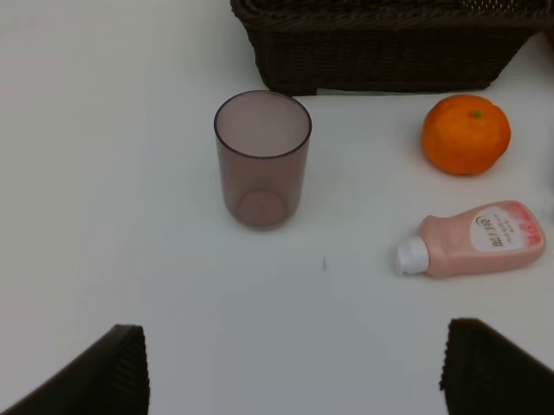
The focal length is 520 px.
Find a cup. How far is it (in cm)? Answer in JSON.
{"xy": [262, 161], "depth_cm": 36.0}
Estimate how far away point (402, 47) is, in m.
0.49
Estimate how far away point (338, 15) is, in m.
0.45
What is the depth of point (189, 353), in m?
0.38
